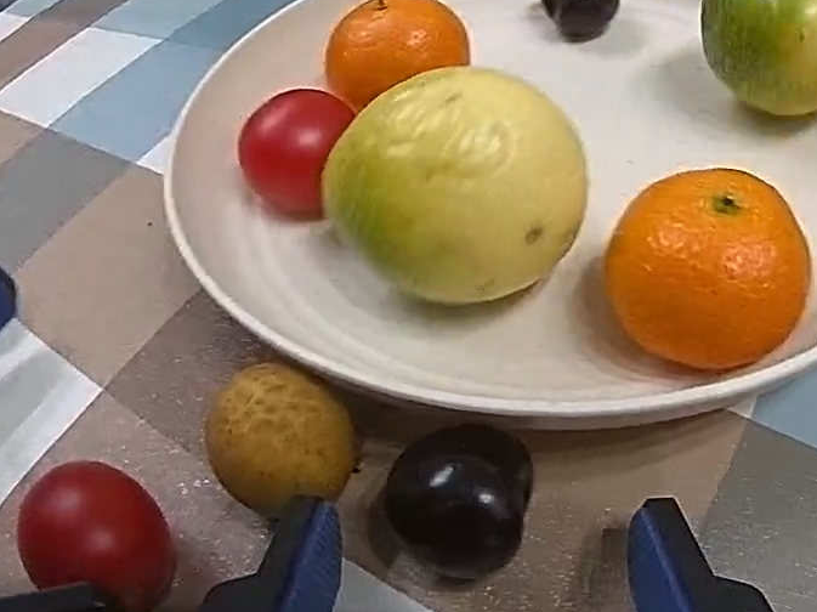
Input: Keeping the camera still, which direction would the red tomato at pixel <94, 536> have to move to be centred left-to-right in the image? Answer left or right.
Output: right
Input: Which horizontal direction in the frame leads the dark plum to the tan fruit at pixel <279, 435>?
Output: left
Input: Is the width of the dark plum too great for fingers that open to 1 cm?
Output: yes
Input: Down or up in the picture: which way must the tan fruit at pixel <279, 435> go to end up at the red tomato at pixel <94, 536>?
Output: down
